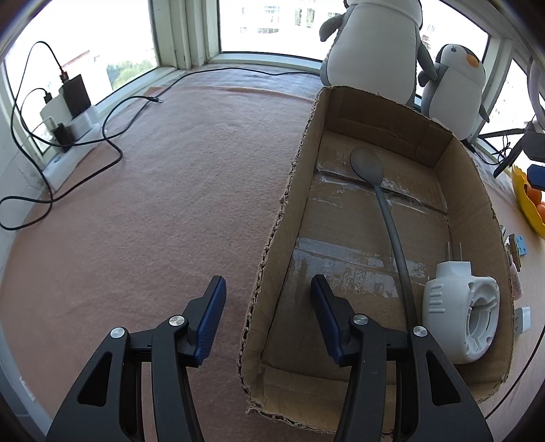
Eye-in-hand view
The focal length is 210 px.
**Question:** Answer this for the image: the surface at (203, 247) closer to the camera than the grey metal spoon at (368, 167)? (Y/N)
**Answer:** Y

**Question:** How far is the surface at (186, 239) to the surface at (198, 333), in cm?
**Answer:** 9.0

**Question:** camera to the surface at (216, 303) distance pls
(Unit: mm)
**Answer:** 101

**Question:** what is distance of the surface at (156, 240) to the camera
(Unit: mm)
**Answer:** 148

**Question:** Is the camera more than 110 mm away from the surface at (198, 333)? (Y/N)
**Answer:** N

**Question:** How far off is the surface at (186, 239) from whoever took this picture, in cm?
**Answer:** 14.9

